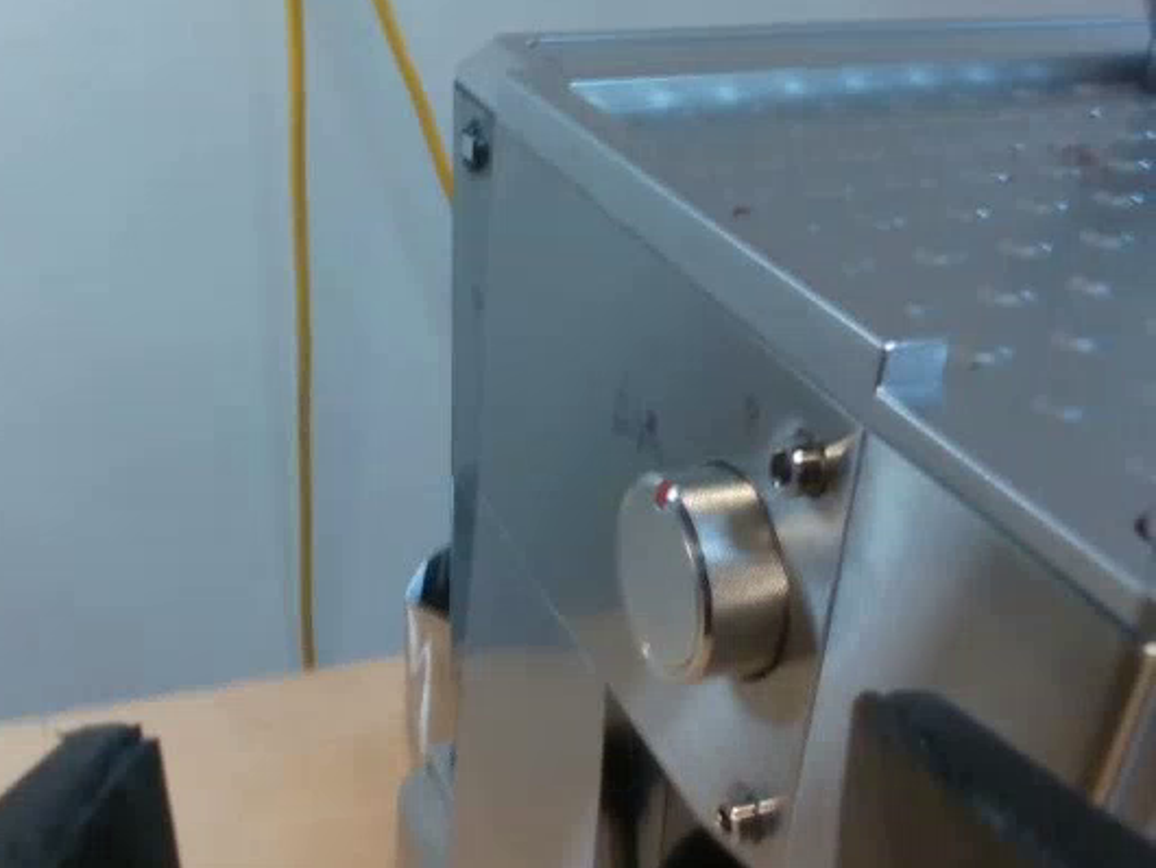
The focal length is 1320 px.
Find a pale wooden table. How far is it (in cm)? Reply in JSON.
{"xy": [265, 781], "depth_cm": 58.1}
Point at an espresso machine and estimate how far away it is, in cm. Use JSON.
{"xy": [524, 389], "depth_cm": 33.4}
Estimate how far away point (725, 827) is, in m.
0.245
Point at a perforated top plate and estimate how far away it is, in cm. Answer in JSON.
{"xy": [982, 236], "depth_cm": 23.6}
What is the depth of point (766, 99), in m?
0.310
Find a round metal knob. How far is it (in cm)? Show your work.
Pixel: (705, 574)
Opposite edges: (705, 476), (705, 674)
Span in pixels = 674 - 476 = 198 px
Actual span ≈ 3.4 cm
Distance = focal length * actual span / span in pixels = 1320 * 3.4 / 198 = 22.7 cm
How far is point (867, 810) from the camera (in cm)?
11.4
